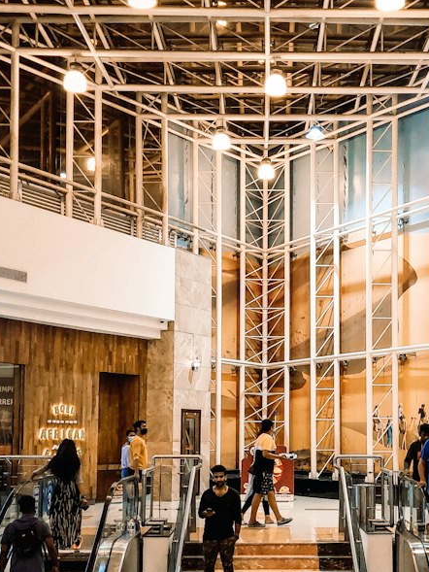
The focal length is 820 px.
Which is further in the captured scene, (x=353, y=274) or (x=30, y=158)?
(x=353, y=274)

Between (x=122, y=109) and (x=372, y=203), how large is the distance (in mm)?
6759

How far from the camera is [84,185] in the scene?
1909 centimetres

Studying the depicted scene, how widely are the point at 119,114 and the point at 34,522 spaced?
14.6m

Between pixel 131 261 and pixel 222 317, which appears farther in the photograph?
pixel 222 317

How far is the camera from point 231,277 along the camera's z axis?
79.2 ft

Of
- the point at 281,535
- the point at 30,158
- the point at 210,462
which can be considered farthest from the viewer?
the point at 210,462

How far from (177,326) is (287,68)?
6.81 m

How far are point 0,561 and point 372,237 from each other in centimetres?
1530

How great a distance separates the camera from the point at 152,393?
1919cm

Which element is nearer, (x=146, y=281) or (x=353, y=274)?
(x=146, y=281)

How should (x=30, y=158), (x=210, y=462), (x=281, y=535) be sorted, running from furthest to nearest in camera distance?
(x=210, y=462) > (x=30, y=158) > (x=281, y=535)

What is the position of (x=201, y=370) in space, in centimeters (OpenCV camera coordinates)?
(-32, 213, 2033)

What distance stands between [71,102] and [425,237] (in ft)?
28.9

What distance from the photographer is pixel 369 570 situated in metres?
10.7

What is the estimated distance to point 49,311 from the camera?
16560 millimetres

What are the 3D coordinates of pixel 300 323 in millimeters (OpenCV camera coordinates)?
(2511, 1131, 23741)

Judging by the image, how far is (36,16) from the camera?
55.6 ft

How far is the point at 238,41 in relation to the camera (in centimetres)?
1961

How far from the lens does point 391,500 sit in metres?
10.8

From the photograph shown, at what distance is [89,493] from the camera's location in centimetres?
1751

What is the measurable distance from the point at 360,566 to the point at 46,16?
40.6 ft

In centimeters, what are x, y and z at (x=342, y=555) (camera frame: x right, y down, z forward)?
(174, 366, 1071)
